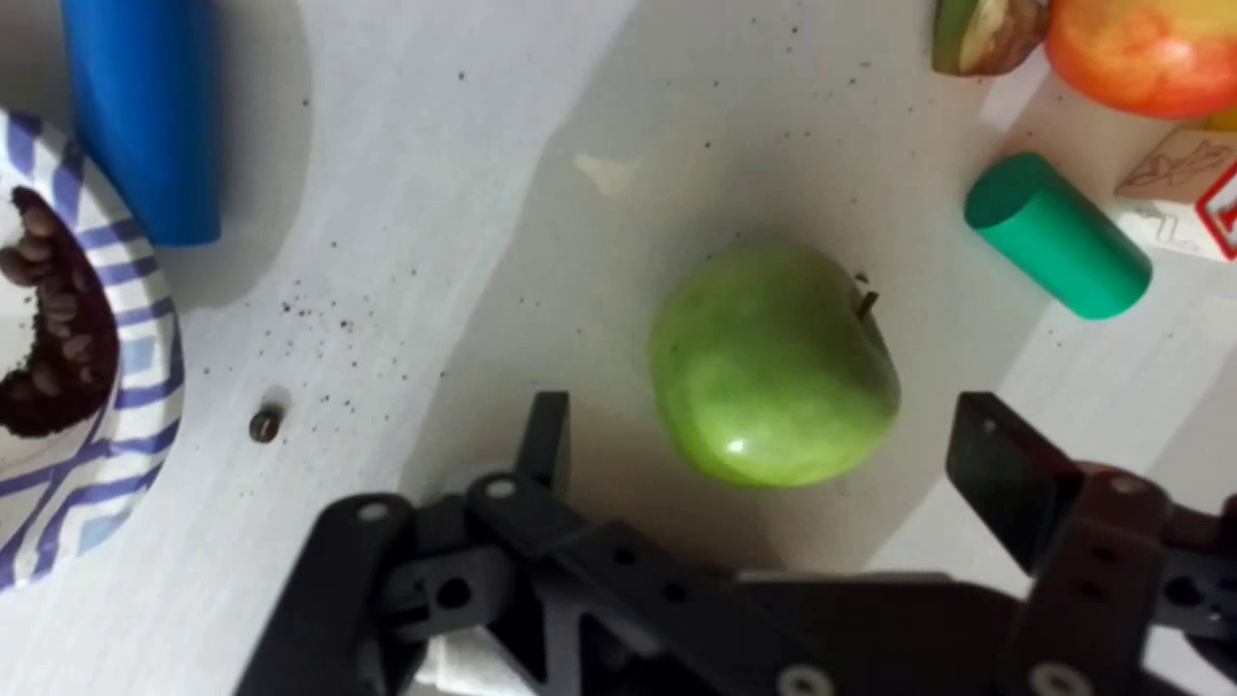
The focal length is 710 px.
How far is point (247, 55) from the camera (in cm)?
18.6
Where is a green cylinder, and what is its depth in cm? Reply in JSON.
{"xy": [1058, 237], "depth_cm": 22.1}
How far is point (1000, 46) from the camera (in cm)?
19.8
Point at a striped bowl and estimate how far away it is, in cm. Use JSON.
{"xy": [146, 319], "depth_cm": 16.9}
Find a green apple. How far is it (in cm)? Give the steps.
Position in the image: (773, 362)
Edges: (723, 251), (813, 484)
Size in pixels = √((813 − 723)² + (484 − 251)²) = 250 px
Actual size ≈ 7.3 cm
Depth = focal length × actual size ÷ size in pixels = 710 × 7.3 ÷ 250 = 20.7 cm
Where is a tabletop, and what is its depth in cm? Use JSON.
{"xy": [435, 145], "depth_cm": 20.1}
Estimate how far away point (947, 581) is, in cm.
9.8
